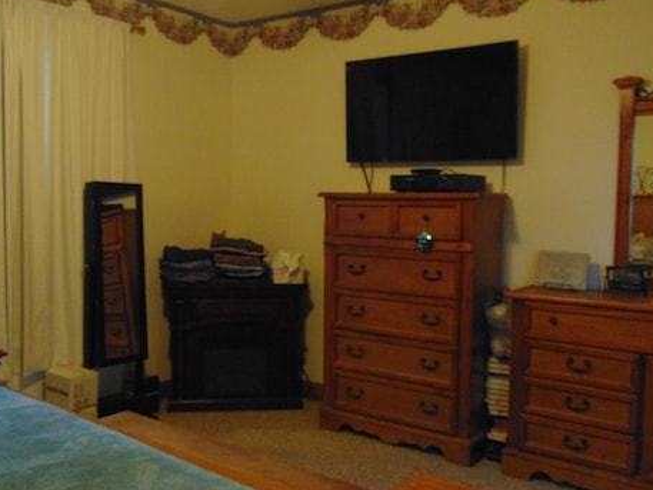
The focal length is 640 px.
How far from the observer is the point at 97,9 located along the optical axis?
3554mm

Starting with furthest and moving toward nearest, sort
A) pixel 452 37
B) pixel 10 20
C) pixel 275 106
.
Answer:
pixel 275 106
pixel 452 37
pixel 10 20

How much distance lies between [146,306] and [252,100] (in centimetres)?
159

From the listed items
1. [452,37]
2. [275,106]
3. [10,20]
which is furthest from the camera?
[275,106]

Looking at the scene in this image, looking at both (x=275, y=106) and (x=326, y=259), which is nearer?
(x=326, y=259)

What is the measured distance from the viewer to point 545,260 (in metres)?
3.32

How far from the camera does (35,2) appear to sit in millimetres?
3188

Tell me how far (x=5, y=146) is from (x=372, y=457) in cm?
239

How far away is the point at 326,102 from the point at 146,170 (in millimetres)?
1216

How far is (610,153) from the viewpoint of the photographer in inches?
128

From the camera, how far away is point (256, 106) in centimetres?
441

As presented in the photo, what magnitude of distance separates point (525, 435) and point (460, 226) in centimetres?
101

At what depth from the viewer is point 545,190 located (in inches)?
135

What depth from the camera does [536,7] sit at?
11.2 ft

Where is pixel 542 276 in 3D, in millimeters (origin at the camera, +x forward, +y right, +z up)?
(3280, 1070, -156)

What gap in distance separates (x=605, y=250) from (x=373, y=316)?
119cm

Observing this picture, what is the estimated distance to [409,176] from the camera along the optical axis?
337 cm

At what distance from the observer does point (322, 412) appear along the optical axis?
361 cm

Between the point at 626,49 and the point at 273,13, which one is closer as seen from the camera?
the point at 626,49

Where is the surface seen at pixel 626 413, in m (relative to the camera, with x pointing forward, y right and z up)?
(2.82, 1.27, -0.71)

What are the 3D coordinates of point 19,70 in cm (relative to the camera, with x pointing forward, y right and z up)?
(312, -153, 87)

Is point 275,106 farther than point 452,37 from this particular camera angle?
Yes

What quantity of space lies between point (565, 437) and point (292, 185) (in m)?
2.24
